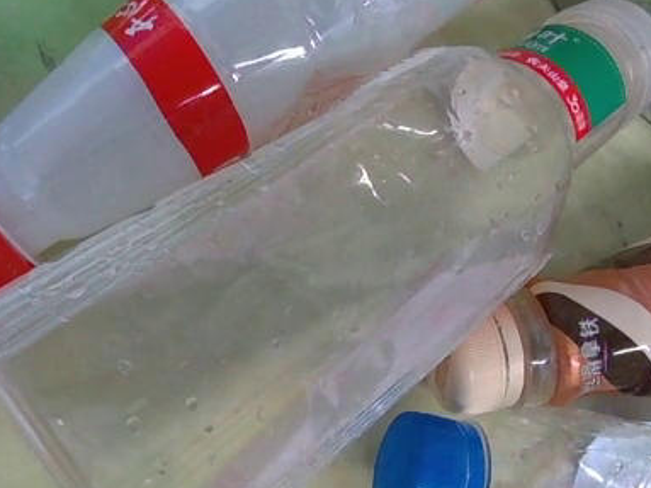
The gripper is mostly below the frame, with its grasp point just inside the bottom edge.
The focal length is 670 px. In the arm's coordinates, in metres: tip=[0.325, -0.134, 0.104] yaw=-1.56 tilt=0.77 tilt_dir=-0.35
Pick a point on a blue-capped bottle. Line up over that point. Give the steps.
Blue-capped bottle: at (430, 476)
Going straight down, the gripper lands at: (288, 470)
Offset right in the image ~ 0.044 m
Offset up in the image ~ -0.005 m
Image right, in the arm's axes = (cos(yaw), sin(yaw)) = (cos(-1.56), sin(-1.56)) = (0.011, -1.000)
Image up, in the arm's axes = (-sin(yaw), cos(yaw)) = (1.000, 0.011)
Move = offset right * image right + offset up * image up = 0.044 * (0.011, -1.000) + (-0.005) * (1.000, 0.011) = (-0.005, -0.044) m
Target = tip + move = (0.325, -0.134) + (-0.005, -0.044) = (0.320, -0.178) m
Length of the move = sqrt((-0.005)**2 + (-0.044)**2) = 0.044 m
Lined up before the move (within 0.02 m)? 0.044 >= 0.02, so no
